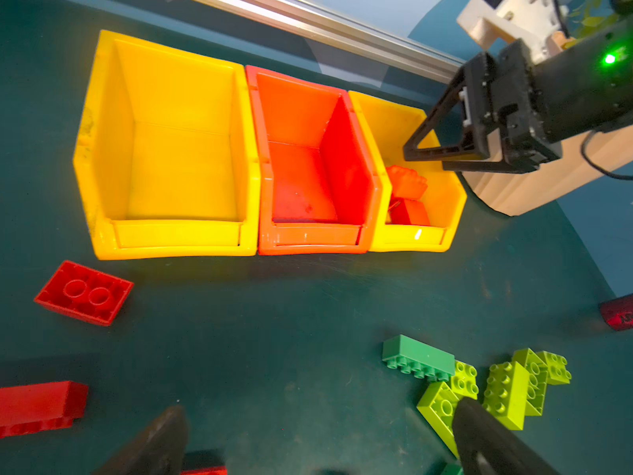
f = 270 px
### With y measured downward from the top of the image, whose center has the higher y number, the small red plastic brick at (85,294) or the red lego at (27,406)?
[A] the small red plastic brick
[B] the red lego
[B]

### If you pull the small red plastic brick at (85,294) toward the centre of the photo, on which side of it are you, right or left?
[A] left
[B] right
[B]

